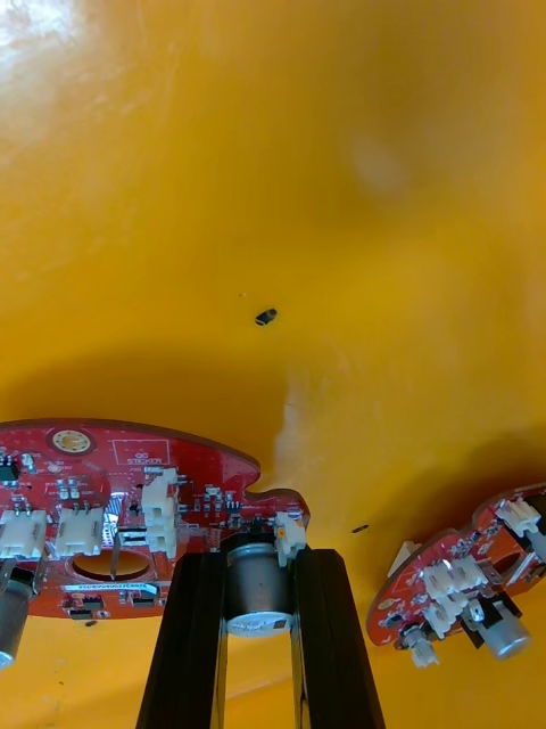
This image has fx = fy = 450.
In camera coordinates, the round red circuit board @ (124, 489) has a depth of 4in.
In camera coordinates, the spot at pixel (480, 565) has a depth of 6in.
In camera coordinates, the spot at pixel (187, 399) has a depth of 4in.
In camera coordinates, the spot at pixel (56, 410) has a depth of 4in.
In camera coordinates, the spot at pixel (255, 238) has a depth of 3in.
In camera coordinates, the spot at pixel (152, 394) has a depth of 4in.
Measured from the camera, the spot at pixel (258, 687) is 8in away.
